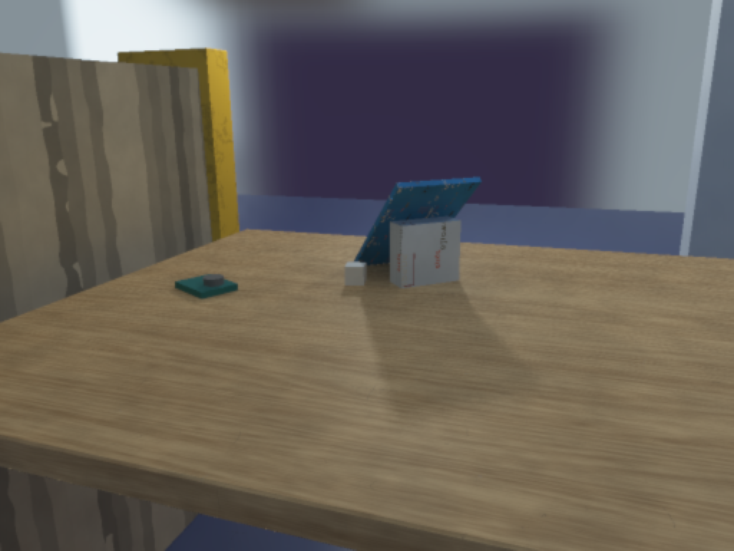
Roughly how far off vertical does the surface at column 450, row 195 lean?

48 degrees.

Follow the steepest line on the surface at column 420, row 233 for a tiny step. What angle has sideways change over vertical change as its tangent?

1 degree.

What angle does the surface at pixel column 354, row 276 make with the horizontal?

90 degrees.

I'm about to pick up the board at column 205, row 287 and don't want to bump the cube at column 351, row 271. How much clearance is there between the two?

149mm.

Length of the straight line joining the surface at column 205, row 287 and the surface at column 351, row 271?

201mm.

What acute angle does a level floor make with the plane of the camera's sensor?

74 degrees.

